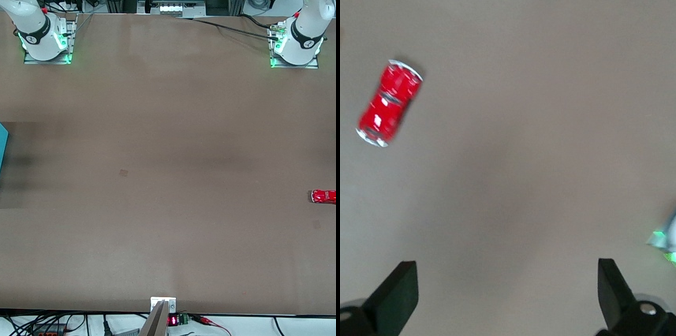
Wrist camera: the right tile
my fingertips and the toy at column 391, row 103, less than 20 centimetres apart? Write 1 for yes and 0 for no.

0

